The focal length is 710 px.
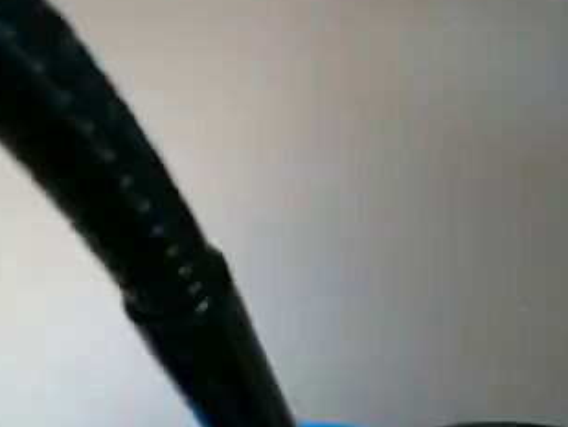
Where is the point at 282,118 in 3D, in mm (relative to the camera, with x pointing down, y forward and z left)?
(-37, 285, 0)

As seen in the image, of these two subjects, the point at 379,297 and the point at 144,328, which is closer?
the point at 144,328

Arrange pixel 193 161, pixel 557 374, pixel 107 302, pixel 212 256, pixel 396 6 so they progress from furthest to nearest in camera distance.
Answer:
pixel 396 6 > pixel 193 161 > pixel 107 302 > pixel 557 374 > pixel 212 256

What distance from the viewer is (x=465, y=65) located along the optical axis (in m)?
0.273

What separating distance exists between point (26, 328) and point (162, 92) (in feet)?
0.375

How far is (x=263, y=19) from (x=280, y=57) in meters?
0.030

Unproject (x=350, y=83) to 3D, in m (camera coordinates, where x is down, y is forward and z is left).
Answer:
(-0.052, 0.286, -0.027)

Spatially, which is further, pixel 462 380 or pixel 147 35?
pixel 147 35

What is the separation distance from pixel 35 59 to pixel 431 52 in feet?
0.807

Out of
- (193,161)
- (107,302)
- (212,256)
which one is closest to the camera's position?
(212,256)

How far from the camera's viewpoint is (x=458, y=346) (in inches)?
8.08

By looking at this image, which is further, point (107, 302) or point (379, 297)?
point (107, 302)

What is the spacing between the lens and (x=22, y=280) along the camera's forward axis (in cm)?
27.4

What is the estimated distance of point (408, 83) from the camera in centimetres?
27.6

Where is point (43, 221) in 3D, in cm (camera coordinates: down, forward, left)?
(0.4, 28.9, 9.2)

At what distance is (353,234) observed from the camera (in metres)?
0.241

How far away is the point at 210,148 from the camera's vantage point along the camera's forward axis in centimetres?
28.7

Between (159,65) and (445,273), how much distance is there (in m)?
0.173

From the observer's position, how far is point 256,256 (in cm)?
24.8

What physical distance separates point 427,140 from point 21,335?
158 mm

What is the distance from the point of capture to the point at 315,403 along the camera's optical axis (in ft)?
0.684

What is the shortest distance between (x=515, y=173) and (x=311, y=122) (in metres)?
0.083

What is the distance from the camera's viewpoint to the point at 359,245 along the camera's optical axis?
23.7 centimetres
